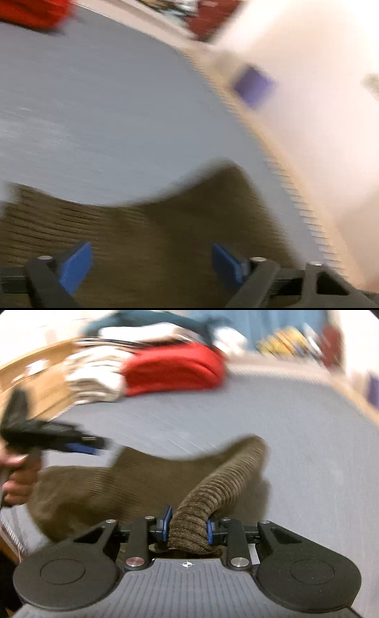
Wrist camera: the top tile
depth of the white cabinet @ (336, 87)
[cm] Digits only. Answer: 130.3
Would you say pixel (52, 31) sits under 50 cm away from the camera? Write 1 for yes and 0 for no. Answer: 0
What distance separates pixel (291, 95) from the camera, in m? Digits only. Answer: 1.479
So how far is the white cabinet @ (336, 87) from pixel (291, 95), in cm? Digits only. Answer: 29.3
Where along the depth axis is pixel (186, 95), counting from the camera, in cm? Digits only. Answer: 95.0
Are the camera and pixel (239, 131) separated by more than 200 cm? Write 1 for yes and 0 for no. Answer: 0
